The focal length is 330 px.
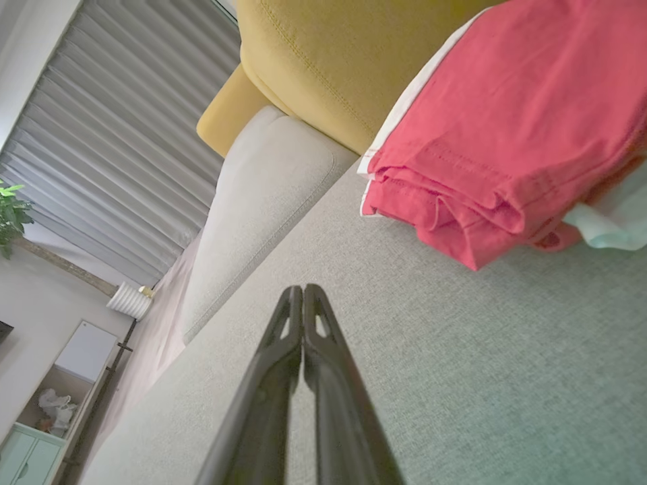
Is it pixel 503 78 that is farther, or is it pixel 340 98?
pixel 340 98

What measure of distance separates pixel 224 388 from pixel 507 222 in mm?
274

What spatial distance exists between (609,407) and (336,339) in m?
0.112

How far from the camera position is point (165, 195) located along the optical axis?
12.155 feet

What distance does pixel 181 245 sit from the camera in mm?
3954

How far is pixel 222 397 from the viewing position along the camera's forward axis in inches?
11.49

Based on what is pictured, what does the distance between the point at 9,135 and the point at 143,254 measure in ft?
5.780

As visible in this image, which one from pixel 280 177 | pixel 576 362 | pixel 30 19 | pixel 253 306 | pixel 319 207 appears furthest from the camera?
pixel 30 19

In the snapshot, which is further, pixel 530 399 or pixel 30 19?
pixel 30 19

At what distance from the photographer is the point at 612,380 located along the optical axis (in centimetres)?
12.2

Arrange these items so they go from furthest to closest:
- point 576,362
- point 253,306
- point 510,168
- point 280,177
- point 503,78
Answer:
point 280,177 > point 253,306 > point 503,78 > point 510,168 > point 576,362

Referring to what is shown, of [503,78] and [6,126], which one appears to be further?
[6,126]

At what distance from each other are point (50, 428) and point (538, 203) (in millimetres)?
2973

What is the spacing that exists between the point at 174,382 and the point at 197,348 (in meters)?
0.051

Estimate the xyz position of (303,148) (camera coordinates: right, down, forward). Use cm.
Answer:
(-4.8, -22.1, 80.4)

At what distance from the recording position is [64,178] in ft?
11.178

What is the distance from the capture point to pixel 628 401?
116 millimetres

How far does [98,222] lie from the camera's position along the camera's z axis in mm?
3644

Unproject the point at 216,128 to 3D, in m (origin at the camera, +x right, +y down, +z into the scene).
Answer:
(-0.891, -0.943, 2.765)

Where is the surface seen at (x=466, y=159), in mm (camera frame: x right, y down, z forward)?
(68, -39, 168)

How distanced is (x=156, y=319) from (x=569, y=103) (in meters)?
3.114

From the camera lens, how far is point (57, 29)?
9.601 feet

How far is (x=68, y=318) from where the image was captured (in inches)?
112.54
